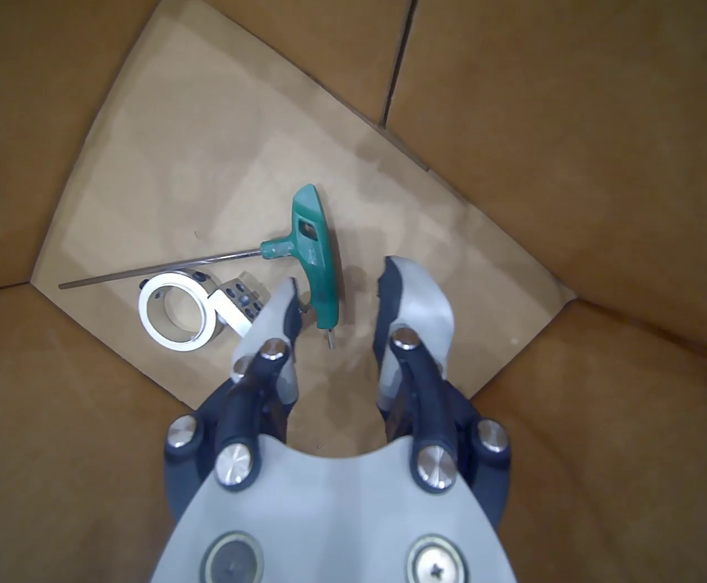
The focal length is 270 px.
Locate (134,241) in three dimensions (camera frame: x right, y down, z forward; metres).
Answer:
(-0.136, -0.031, 0.154)

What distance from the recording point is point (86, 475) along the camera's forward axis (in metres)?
0.116

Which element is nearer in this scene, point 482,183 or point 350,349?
point 482,183

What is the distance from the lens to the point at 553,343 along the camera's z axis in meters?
0.151

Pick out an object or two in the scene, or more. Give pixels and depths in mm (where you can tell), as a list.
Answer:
- metal ring clamp (164, 334)
- green T-handle hex key (311, 243): 136 mm

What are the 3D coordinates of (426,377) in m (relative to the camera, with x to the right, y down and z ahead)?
(0.021, 0.025, 0.077)

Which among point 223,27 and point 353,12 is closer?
point 353,12

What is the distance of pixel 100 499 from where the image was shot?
0.113 m

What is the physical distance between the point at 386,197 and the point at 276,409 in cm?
11.5

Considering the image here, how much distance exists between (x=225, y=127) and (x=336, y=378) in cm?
16.2

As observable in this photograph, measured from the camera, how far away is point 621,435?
9.5 cm

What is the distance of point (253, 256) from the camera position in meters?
0.153

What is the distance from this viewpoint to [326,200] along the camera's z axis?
145 millimetres

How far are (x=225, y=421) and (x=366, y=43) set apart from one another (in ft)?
0.401

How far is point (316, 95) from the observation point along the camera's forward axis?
0.131 m

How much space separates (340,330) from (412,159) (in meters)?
0.106

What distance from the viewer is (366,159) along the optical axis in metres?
0.139

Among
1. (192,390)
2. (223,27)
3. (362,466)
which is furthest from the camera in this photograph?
(192,390)
